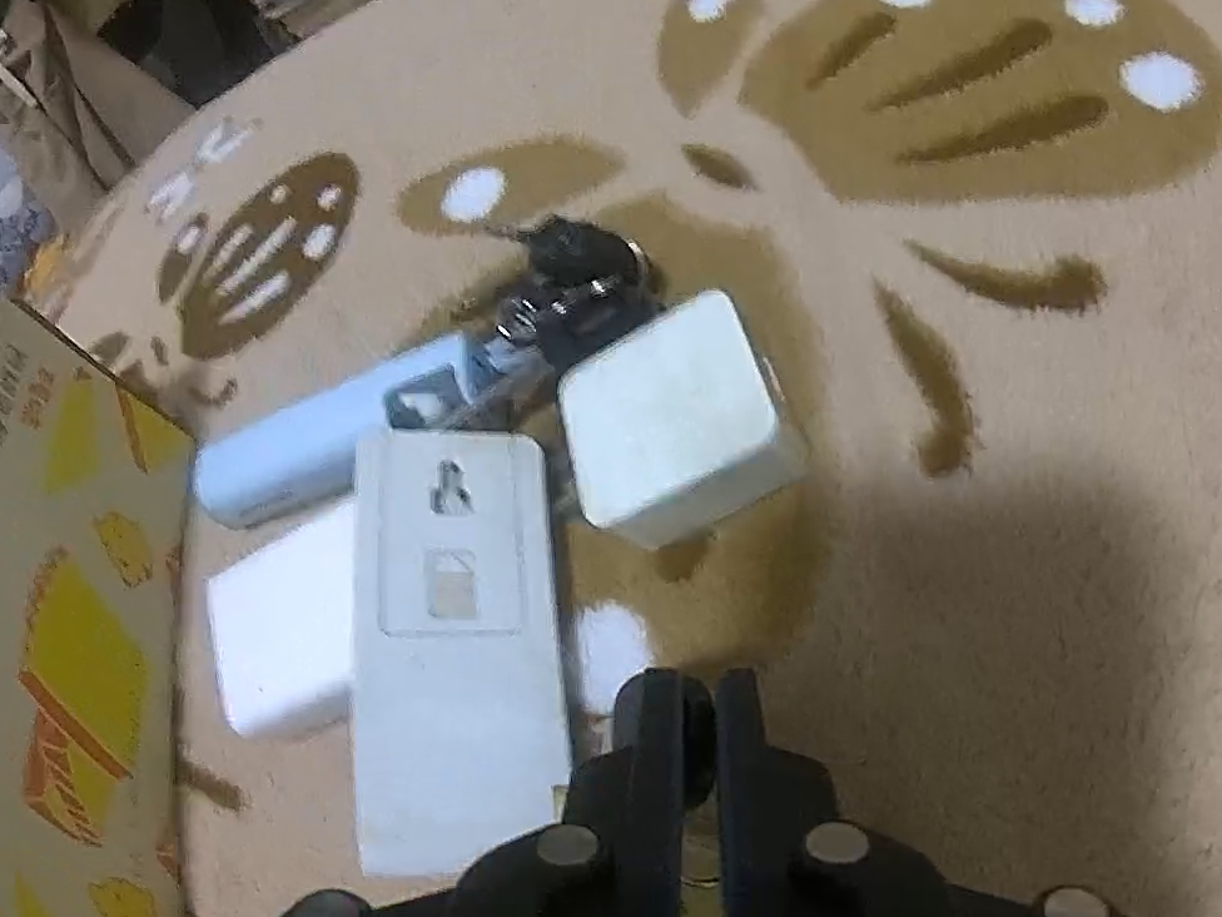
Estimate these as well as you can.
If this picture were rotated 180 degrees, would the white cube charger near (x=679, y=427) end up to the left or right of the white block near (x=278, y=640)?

left

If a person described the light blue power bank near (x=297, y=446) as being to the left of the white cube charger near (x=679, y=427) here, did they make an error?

no

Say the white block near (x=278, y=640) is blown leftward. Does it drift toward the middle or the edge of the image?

the edge

